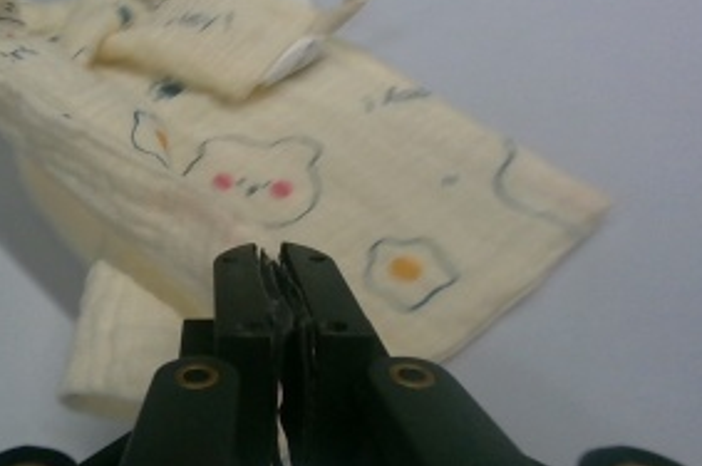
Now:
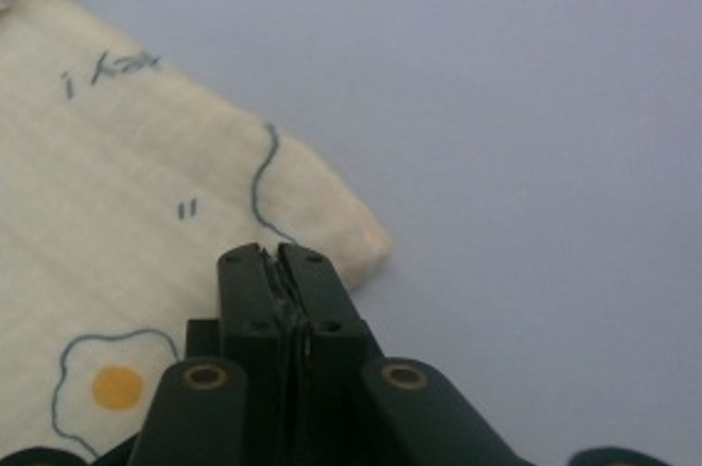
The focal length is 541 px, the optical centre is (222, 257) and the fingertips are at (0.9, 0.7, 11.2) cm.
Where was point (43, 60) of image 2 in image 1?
[351, 88]
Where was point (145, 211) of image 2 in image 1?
[421, 178]
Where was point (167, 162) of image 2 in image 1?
[436, 153]
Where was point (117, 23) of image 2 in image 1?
[399, 70]
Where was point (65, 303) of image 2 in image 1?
[372, 220]
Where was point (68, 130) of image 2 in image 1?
[369, 128]
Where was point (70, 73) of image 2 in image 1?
[370, 96]
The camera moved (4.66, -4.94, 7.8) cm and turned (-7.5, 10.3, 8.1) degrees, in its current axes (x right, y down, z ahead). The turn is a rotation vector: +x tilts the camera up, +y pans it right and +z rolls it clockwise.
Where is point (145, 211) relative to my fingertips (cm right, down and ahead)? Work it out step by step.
Match in image 1: (421, 178)
Lens distortion: small
Corrected for the turn = (421, 178) rotated by (7.5, -10.3, -8.1) degrees = (303, 89)
Shift in x = 303 − 145 = 158 px
Pixels from centre = 303 − 222 = 81 px
Depth = (focal length × move right − pixels from centre × move ahead) ÷ shift = (541 × 4.66 − 81 × 7.8) ÷ 158 = (2521.06 − 631.8) ÷ 158 = 1889.26 ÷ 158 = 12.0 cm
Right of the camera = (x − centre x) × depth ÷ focal length = (145 − 222) × 12.0 ÷ 541 = -1.7 cm
Down from the camera = (y − centre y) × depth ÷ focal length = (211 − 257) × 12.0 ÷ 541 = -1.0 cm
Offset = (right, down, depth) − fingertips = (-1.7, -1.0, 12.0) − (0.9, 0.7, 11.2) = (-2.6, -1.7, 0.8) cm
Would closing now pinch that exact spot? maybe
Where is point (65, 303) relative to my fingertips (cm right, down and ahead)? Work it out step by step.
Match in image 1: (372, 220)
Lens distortion: small
Corrected for the turn = (372, 220) rotated by (7.5, -10.3, -8.1) degrees = (262, 136)
Shift in x = 262 − 65 = 197 px
Pixels from centre = 262 − 222 = 40 px
Depth = (focal length × move right − pixels from centre × move ahead) ÷ shift = (541 × 4.66 − 40 × 7.8) ÷ 197 = (2521.06 − 312) ÷ 197 = 2209.06 ÷ 197 = 11.2 cm
Right of the camera = (x − centre x) × depth ÷ focal length = (65 − 222) × 11.2 ÷ 541 = -3.3 cm
Down from the camera = (y − centre y) × depth ÷ focal length = (303 − 257) × 11.2 ÷ 541 = 1.0 cm
Offset = (right, down, depth) − fingertips = (-3.3, 1.0, 11.2) − (0.9, 0.7, 11.2) = (-4.2, 0.3, 0.0) cm
Would closing now pinch that exact spot? maybe
